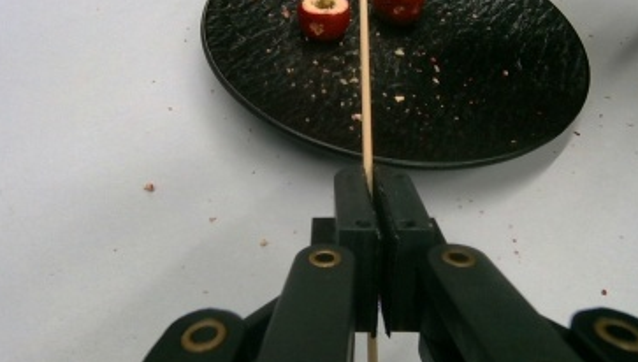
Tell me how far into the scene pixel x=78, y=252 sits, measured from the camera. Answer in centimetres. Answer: In camera coordinates, pixel x=78, y=252 has a depth of 14.7 centimetres.
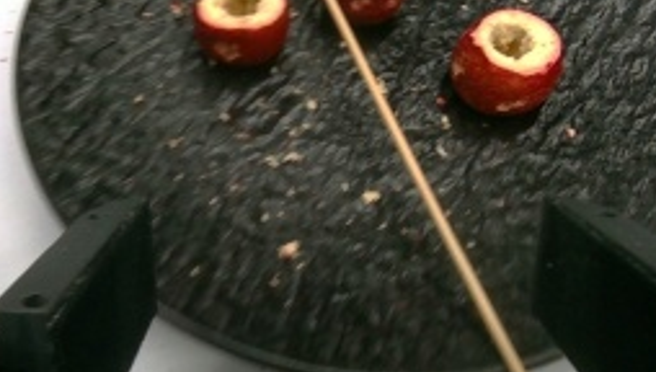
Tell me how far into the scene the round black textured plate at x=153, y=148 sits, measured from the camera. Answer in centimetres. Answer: In camera coordinates, the round black textured plate at x=153, y=148 has a depth of 15.3 centimetres.
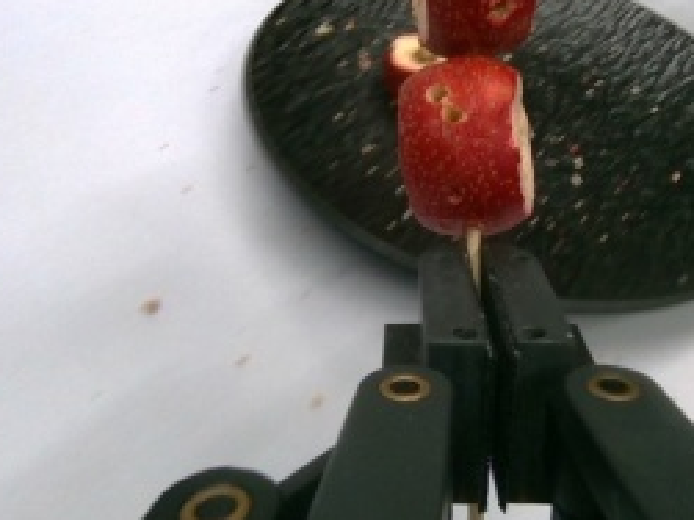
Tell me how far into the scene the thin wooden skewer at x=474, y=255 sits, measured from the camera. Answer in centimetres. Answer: In camera coordinates, the thin wooden skewer at x=474, y=255 has a depth of 9.0 centimetres.
